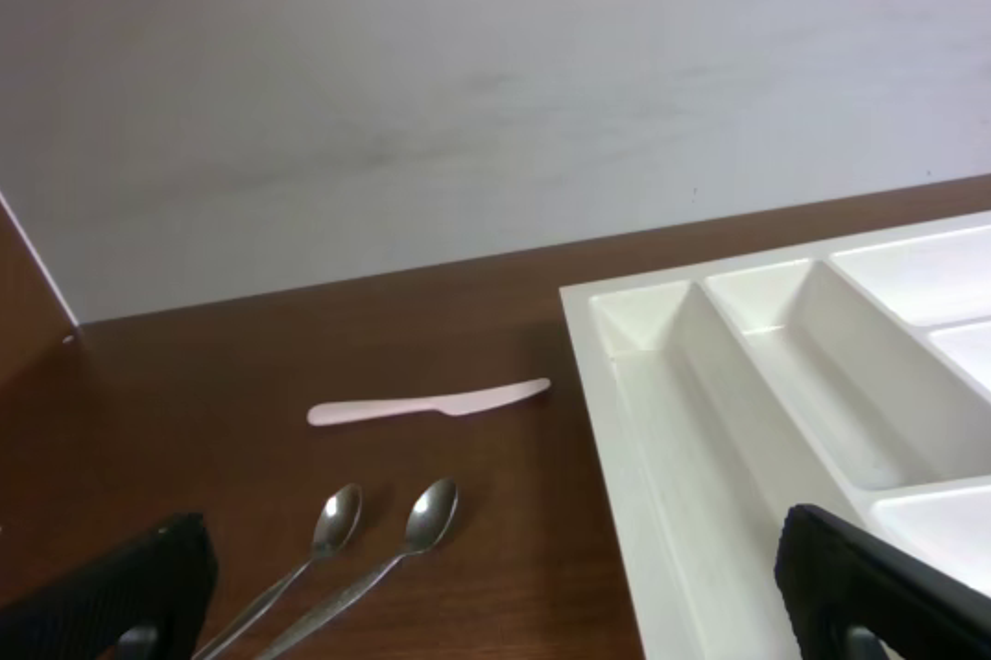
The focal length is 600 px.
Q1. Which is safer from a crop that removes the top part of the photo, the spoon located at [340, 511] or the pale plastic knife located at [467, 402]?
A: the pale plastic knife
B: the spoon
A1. B

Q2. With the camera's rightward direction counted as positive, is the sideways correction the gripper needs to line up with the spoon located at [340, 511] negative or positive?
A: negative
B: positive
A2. A

